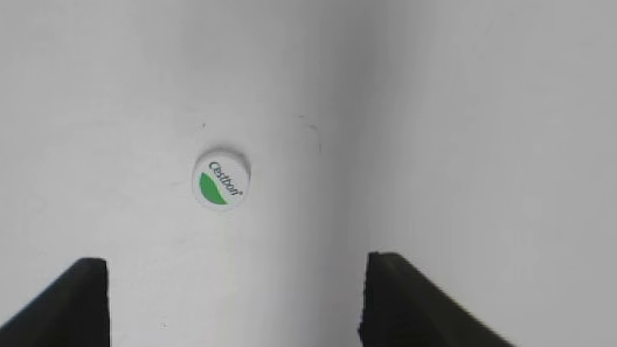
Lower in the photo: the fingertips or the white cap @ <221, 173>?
The fingertips.
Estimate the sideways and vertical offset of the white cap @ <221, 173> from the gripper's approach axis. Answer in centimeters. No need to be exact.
Left: 1 cm / down: 5 cm.
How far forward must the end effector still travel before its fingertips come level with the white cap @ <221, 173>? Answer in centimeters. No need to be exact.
About 17 cm.
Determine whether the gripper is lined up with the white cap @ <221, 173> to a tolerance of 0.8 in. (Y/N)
N
